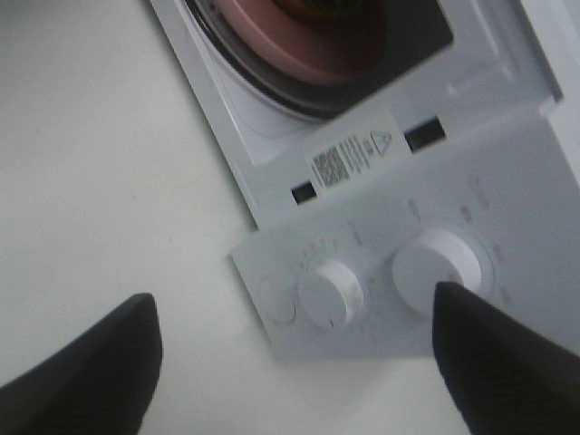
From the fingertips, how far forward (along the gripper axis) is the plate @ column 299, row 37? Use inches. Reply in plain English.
Along where the gripper points, the separation between its tips and the plate @ column 299, row 37 is 11.7 in.
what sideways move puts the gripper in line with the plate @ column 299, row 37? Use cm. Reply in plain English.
Measured left/right from the fingertips, the plate @ column 299, row 37 sits 1.4 cm to the right.
